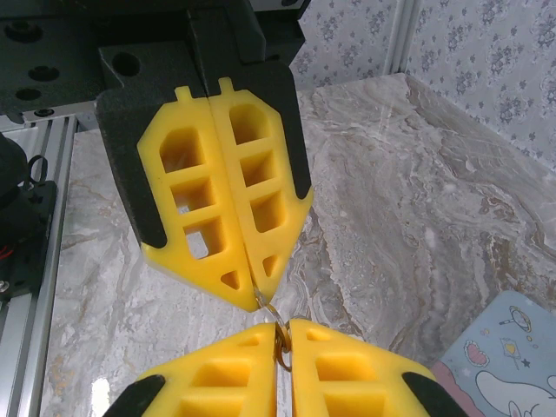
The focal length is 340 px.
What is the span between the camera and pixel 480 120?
0.612 m

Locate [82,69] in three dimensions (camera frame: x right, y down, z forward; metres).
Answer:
(-0.050, -0.035, 0.085)

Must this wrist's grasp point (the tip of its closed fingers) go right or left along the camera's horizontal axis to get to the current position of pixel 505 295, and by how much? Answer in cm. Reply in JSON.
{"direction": "right", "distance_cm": 19.3}

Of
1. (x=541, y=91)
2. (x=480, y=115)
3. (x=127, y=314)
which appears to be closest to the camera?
(x=127, y=314)

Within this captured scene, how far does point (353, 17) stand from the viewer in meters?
0.712

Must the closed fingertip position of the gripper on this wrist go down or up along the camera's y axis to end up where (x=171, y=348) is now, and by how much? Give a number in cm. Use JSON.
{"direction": "down", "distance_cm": 10.5}

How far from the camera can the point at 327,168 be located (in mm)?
534

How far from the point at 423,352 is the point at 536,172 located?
36.9 centimetres

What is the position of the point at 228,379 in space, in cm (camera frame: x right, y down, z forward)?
(-1.1, 3.7, 7.4)

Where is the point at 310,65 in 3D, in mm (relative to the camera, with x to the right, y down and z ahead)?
(69, -319, 757)

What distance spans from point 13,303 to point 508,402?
47.8cm

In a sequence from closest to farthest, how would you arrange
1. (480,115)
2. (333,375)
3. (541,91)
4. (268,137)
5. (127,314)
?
(333,375) → (268,137) → (127,314) → (541,91) → (480,115)

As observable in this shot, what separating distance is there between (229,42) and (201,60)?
11 mm

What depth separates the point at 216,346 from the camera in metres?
0.076

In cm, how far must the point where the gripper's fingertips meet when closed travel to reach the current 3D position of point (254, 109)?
6.4

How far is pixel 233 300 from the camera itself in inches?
3.58

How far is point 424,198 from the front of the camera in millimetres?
480

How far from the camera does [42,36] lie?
0.076 metres

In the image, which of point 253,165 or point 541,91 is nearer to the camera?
point 253,165

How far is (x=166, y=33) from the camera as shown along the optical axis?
3.43 inches

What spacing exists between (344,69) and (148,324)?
68.8cm

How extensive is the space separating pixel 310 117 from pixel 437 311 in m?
0.413

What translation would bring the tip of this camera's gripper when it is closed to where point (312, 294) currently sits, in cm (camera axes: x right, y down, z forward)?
(3.5, 6.1, 28.4)

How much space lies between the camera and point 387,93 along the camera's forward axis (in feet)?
2.307

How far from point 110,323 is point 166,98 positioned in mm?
349

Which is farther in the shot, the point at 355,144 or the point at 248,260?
the point at 355,144
